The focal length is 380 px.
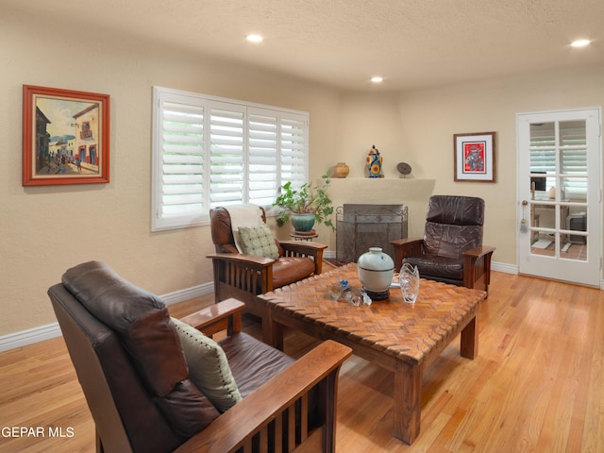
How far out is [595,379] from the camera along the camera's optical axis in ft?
7.87

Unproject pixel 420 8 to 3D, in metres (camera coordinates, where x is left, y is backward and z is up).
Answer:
(-0.85, -2.74, 1.57)

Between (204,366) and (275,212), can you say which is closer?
(204,366)

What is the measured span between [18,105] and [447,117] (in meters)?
4.77

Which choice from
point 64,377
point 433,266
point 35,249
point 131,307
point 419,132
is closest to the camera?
point 131,307

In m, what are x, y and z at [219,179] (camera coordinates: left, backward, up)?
(0.88, -4.05, 0.50)

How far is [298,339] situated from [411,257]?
1.63 m

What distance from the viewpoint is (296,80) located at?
4.81 m

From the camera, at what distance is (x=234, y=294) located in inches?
131

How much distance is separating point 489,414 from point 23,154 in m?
3.48

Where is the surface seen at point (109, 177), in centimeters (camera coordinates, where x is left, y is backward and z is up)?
(164, -325, 42)

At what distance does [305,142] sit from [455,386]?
3569 millimetres

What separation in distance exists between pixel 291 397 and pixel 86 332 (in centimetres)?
66

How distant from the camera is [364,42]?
344 cm

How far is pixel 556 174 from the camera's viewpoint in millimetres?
4445

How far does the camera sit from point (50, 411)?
208 centimetres

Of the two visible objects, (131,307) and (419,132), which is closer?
(131,307)

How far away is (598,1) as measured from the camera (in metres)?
2.60

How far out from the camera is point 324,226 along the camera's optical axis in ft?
18.0

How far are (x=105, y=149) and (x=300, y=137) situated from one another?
8.26 feet

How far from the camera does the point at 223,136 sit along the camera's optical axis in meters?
4.05

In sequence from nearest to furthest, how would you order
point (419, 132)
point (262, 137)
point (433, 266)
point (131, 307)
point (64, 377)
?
point (131, 307) → point (64, 377) → point (433, 266) → point (262, 137) → point (419, 132)

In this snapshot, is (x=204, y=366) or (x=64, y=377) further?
(x=64, y=377)
